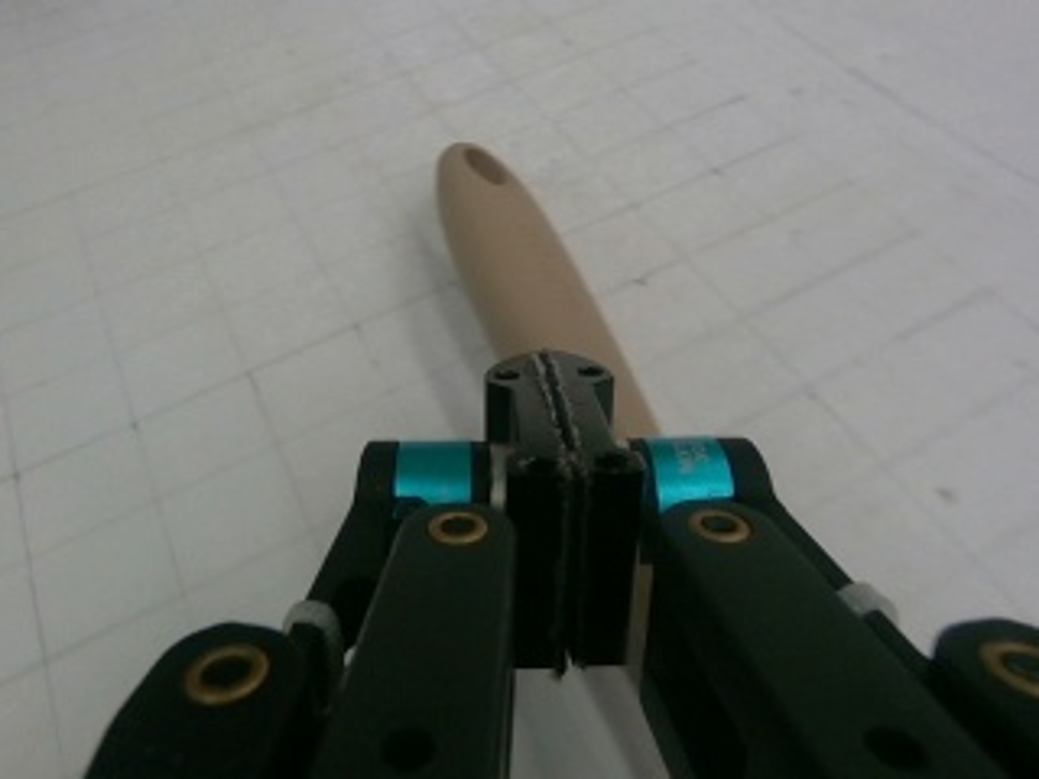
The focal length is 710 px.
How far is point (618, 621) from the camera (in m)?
0.07
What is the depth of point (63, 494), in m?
0.13
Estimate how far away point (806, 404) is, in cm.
13.1
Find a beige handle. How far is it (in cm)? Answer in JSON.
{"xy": [530, 296], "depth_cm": 11.5}
